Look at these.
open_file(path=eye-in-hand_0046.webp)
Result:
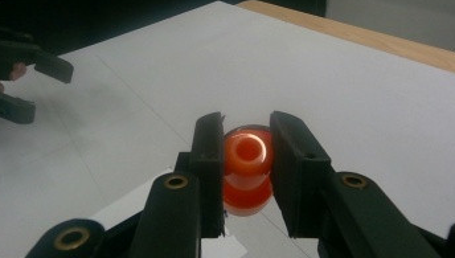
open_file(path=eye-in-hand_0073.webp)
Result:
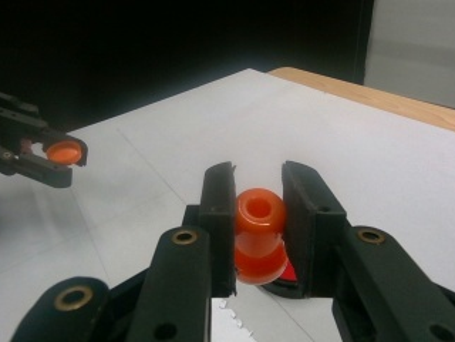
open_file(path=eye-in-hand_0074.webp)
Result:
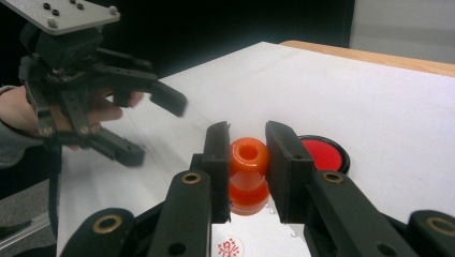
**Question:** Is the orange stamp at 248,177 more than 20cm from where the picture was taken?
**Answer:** No.

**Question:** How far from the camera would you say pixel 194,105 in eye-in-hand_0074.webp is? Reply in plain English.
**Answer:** Pixel 194,105 in eye-in-hand_0074.webp appears at a camera distance of 38.6cm.

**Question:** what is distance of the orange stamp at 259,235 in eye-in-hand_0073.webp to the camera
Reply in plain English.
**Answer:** The depth of the orange stamp at 259,235 in eye-in-hand_0073.webp is 9.2cm.

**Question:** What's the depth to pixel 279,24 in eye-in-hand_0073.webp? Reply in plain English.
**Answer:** Pixel 279,24 in eye-in-hand_0073.webp is at a depth of 97.1cm.

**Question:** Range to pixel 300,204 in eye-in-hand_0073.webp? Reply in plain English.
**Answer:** Pixel 300,204 in eye-in-hand_0073.webp is at a depth of 8.0cm.

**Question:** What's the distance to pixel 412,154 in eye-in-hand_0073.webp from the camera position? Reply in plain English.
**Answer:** The depth of pixel 412,154 in eye-in-hand_0073.webp is 33.1cm.

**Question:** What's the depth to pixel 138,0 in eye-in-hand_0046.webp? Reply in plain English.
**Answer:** The range from the camera to pixel 138,0 in eye-in-hand_0046.webp is 63.7cm.

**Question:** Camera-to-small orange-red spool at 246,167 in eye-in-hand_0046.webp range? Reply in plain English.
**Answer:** The small orange-red spool at 246,167 in eye-in-hand_0046.webp appears at a camera distance of 9.3cm.

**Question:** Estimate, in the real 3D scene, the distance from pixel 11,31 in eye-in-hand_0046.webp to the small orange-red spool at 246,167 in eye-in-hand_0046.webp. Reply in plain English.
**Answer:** The real-world distance between pixel 11,31 in eye-in-hand_0046.webp and the small orange-red spool at 246,167 in eye-in-hand_0046.webp is approximately 33.7cm.

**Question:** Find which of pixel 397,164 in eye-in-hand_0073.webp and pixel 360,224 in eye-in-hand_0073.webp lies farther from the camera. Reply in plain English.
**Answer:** Comparing pixel 360,224 in eye-in-hand_0073.webp and pixel 397,164 in eye-in-hand_0073.webp, the more distant object is pixel 397,164 in eye-in-hand_0073.webp.

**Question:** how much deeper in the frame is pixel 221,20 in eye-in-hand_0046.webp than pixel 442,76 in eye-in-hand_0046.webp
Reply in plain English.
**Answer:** The offset in depth of pixel 221,20 in eye-in-hand_0046.webp relative to pixel 442,76 in eye-in-hand_0046.webp is 19.4cm.

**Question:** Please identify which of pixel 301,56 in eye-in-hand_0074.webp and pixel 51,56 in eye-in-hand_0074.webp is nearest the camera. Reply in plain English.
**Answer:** Comparing how far pixel 301,56 in eye-in-hand_0074.webp and pixel 51,56 in eye-in-hand_0074.webp are from the camera, the nearer is pixel 51,56 in eye-in-hand_0074.webp.

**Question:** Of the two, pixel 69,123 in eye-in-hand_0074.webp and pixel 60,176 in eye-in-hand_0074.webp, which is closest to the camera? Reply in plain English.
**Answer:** Looking at pixel 69,123 in eye-in-hand_0074.webp and pixel 60,176 in eye-in-hand_0074.webp, the camera sits closer to pixel 69,123 in eye-in-hand_0074.webp.

